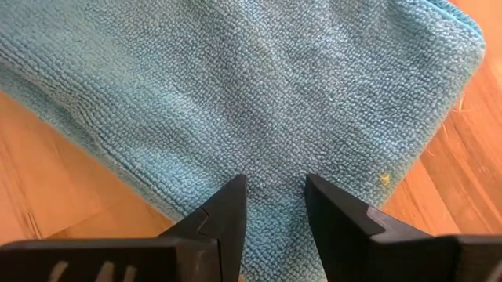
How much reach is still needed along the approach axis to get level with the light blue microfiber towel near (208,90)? 2.5 centimeters
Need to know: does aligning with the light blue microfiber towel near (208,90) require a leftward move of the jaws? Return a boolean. true
